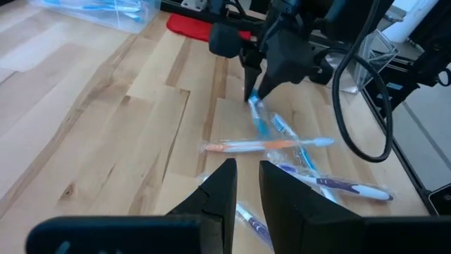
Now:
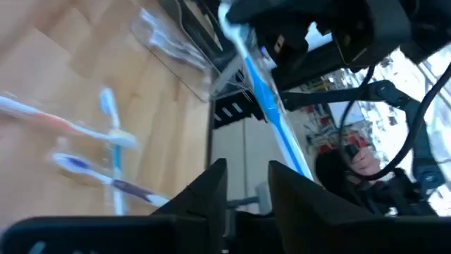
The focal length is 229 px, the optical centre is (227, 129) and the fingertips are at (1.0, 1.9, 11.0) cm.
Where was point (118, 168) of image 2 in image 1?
[314, 168]
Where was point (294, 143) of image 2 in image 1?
out of view
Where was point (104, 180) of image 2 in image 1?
[310, 180]
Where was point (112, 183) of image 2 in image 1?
[317, 181]
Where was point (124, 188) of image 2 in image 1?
[329, 184]
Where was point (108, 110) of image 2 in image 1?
[283, 129]
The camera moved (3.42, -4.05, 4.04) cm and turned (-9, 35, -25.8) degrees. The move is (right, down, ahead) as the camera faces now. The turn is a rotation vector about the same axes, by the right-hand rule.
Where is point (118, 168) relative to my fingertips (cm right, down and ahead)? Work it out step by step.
Match in image 1: (314, 168)
Lens distortion: small
Without the rotation = (314, 168) rotated by (9, -35, 25.8) degrees = (156, 133)
Parallax in x = 156 - 118 = 38 px
Pixels from centre = 156 - 227 = -71 px
Depth = (focal length * move right - pixels from centre * move ahead) / parallax = (229 * 3.42 - (-71) * 4.04) / 38 = (783.18 - (-286.84)) / 38 = 1070.02 / 38 = 28.2 cm
Right of the camera ~ -13.6 cm
Down from the camera ~ 4.9 cm
From the fingertips = (right, down, depth) - fingertips = (-13.6, 4.9, 28.2) - (1.0, 1.9, 11.0) = (-14.6, 3.0, 17.2) cm
Between the fingers? no
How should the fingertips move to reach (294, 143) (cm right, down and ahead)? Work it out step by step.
Match in image 1: out of view, so can't triangulate
Depth ~ 17.9 cm
Right of the camera = (x - centre x) * depth / focal length = (294 - 227) * 17.9 / 229 = 5.2 cm
Down from the camera = (y - centre y) * depth / focal length = (143 - 129) * 17.9 / 229 = 1.1 cm
From the fingertips = (right, down, depth) - fingertips = (5.2, 1.1, 17.9) - (1.0, 1.9, 11.0) = (4.2, -0.8, 6.9) cm
Between the fingers? no
